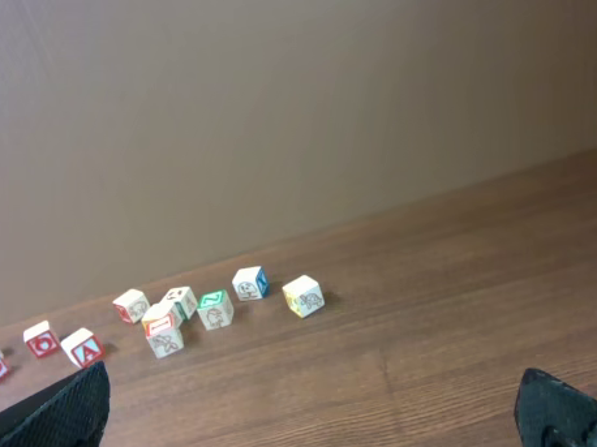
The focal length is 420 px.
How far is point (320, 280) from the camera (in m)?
0.516
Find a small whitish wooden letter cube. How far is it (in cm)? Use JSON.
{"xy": [304, 293], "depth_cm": 44.9}
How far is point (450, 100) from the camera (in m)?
0.595
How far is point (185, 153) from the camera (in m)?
0.580
